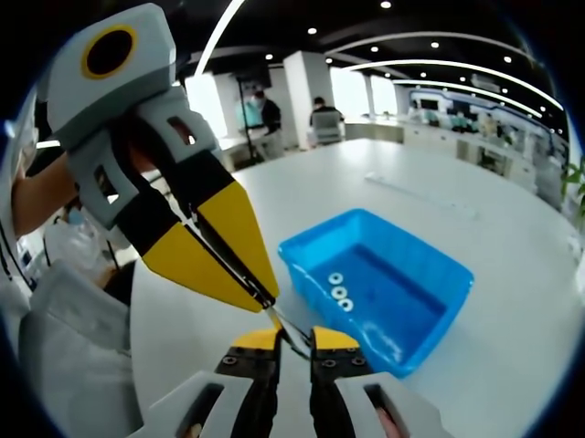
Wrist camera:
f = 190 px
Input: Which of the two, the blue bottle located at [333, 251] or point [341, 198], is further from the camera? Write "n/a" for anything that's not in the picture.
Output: n/a
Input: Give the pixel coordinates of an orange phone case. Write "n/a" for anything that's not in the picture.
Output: n/a
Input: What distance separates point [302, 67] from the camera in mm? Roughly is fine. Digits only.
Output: 2469
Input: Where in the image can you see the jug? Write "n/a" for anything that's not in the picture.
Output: n/a
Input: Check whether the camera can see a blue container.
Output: yes
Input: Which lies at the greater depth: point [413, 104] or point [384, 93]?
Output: point [384, 93]
